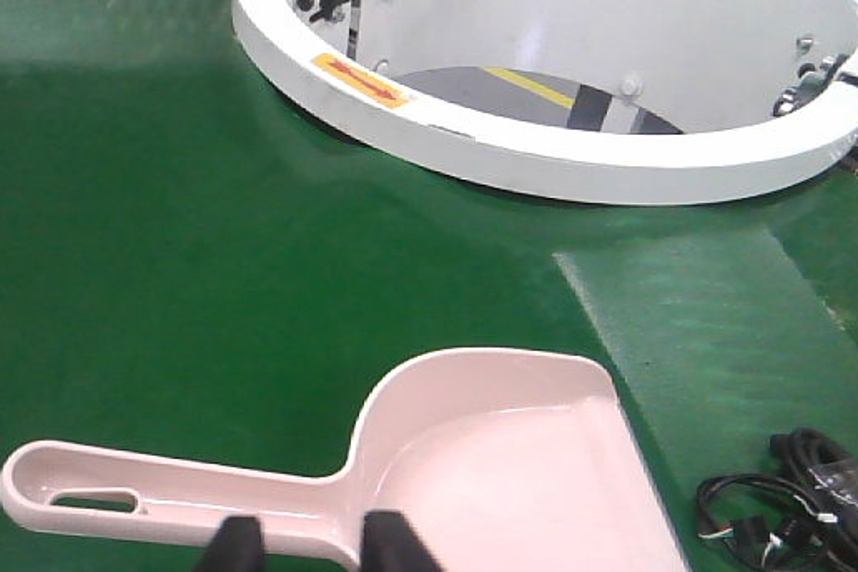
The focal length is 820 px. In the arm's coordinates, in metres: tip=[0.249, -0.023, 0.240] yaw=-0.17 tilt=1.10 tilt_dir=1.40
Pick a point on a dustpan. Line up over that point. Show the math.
Dustpan: pixel (521, 483)
Where the gripper would land: below the image
Offset right in the image ≈ 0.109 m
Offset up in the image ≈ 0.161 m
Image right, in the arm's axes = (cos(yaw), sin(yaw)) = (cos(-0.17), sin(-0.17)) = (0.986, -0.169)
Image up, in the arm's axes = (-sin(yaw), cos(yaw)) = (0.169, 0.986)
Move = offset right × image right + offset up × image up = 0.109 × (0.986, -0.169) + 0.161 × (0.169, 0.986) = (0.135, 0.140) m
Goal = tip + move = (0.249, -0.023) + (0.135, 0.140) = (0.384, 0.117) m
Distance to move = √(0.135² + 0.140²) = 0.194 m
Lined up before the move (within 0.02 m)? 0.194 ≥ 0.02, so no
